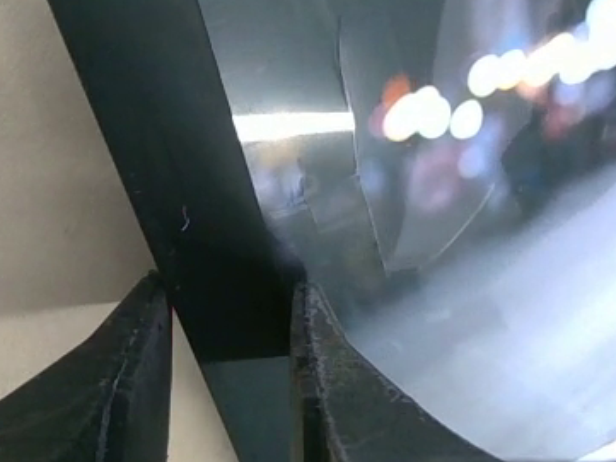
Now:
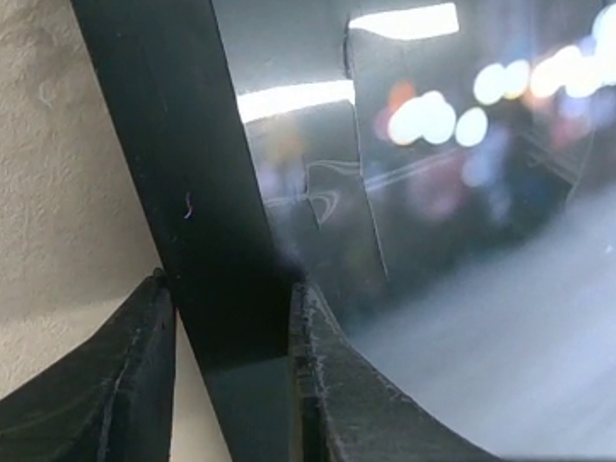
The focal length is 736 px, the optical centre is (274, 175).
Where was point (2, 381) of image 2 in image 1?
out of view
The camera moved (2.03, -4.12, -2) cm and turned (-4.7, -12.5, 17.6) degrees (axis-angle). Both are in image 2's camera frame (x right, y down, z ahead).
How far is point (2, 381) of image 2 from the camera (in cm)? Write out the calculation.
Match in image 1: out of view, so can't triangulate
Depth ≈ 15.2 cm
